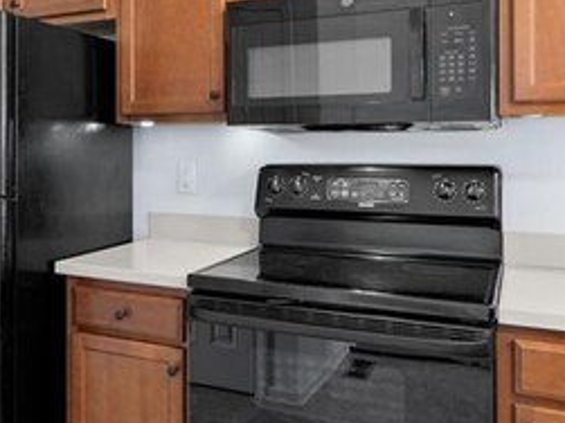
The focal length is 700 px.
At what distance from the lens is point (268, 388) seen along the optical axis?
76.5 inches

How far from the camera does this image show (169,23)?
235cm

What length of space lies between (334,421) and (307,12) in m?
1.17

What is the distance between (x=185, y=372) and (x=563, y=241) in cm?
120

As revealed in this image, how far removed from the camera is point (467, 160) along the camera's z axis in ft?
7.99

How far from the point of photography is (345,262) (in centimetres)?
230

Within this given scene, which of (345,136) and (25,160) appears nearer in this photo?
(25,160)

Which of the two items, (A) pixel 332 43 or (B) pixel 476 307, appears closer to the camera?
(B) pixel 476 307

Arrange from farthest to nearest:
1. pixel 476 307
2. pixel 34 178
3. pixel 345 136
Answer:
pixel 345 136, pixel 34 178, pixel 476 307

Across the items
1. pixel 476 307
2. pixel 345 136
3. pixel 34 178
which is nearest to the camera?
pixel 476 307

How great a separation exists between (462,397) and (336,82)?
36.4 inches

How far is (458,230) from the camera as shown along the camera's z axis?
7.65ft

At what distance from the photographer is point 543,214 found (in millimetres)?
2387

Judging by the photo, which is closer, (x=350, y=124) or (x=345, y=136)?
(x=350, y=124)

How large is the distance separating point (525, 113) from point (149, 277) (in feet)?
3.76

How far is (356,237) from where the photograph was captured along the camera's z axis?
2.41 metres

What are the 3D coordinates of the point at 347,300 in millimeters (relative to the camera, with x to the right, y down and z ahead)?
(147, 216, 1847)

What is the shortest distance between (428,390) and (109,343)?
0.94 m

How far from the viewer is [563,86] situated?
2.05 m

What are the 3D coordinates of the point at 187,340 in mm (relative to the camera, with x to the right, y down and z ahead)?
(-282, 371, 2042)

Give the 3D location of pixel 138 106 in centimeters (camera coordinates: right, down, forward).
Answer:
(-51, -37, 241)

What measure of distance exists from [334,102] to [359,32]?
215 millimetres

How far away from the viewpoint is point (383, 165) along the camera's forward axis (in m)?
2.46
